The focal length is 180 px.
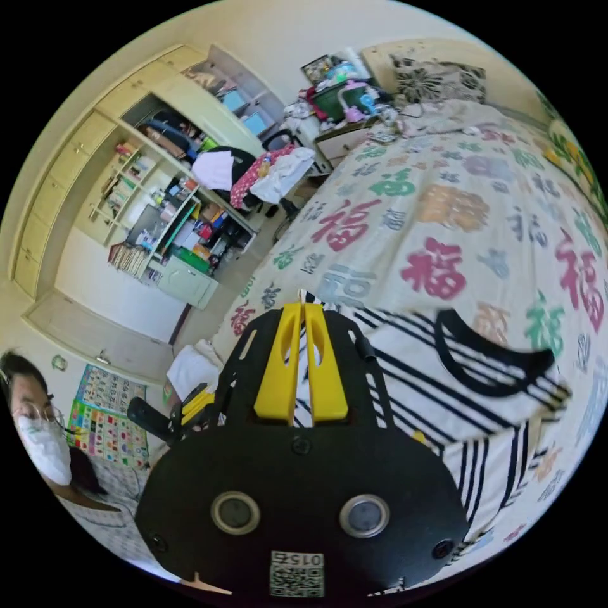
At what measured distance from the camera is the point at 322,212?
54.4cm

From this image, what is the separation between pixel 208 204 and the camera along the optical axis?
1530mm

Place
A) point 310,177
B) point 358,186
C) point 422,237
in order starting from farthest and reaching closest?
point 310,177 > point 358,186 > point 422,237

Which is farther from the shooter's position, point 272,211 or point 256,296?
point 272,211

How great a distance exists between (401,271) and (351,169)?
0.552 meters

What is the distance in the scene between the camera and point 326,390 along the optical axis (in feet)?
0.214

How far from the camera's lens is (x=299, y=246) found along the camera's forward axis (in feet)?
1.720

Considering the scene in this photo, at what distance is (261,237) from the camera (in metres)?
1.747

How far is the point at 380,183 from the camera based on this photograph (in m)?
0.435

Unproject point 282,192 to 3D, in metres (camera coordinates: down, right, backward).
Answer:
(-0.609, -0.120, -0.816)

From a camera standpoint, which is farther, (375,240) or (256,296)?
(256,296)

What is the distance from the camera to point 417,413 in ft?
0.623

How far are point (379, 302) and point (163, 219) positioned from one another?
2.044m

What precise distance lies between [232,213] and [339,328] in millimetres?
1983

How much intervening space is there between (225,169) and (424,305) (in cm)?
142.0

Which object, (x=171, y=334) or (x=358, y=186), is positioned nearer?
(x=358, y=186)

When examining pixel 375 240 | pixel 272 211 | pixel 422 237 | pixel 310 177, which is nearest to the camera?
pixel 422 237

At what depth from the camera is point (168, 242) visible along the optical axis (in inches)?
54.93

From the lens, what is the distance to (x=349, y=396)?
0.207 ft

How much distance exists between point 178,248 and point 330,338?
2.216 m

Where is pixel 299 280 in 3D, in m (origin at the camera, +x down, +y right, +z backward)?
(-0.072, -0.013, -0.445)

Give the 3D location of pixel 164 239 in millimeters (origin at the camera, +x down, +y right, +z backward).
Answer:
(-700, -1411, -1387)

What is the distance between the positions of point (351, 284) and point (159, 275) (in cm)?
201.2
